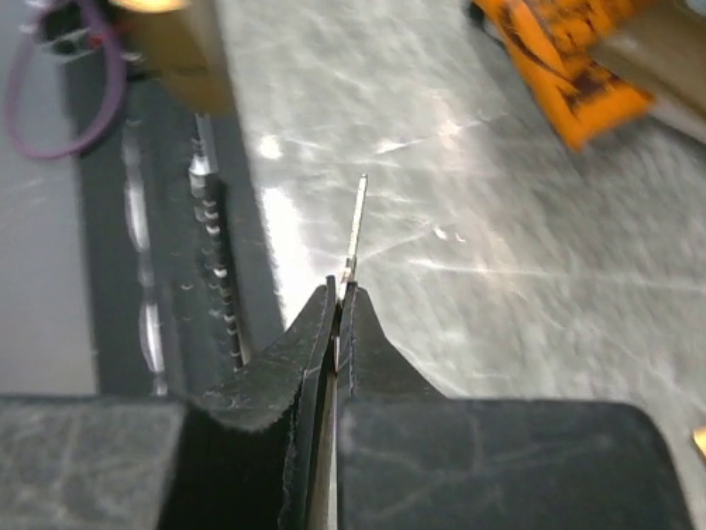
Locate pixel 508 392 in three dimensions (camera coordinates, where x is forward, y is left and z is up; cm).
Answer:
(38.2, -10.6, -8.7)

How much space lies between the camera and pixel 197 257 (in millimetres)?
453

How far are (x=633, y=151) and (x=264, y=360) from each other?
40.0 centimetres

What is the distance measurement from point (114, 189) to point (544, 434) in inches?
19.96

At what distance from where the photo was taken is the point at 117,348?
442 mm

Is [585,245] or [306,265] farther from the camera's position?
[306,265]

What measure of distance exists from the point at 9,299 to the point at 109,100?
0.195 meters

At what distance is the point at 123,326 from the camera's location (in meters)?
0.446

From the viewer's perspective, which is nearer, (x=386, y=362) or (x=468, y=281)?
(x=386, y=362)

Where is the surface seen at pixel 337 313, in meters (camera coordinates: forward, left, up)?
(0.123, 0.003, -0.011)

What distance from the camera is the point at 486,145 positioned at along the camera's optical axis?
433 mm

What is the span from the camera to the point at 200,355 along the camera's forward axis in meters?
0.429

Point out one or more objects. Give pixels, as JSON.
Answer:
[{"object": "key", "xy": [358, 220]}]

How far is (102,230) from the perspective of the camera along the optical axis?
475 millimetres

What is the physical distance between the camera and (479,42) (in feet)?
1.505

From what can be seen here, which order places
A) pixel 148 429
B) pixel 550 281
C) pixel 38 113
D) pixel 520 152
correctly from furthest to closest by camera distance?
pixel 38 113 → pixel 520 152 → pixel 550 281 → pixel 148 429

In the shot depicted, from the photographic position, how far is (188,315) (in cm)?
44.1

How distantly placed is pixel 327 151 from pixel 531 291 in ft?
0.648
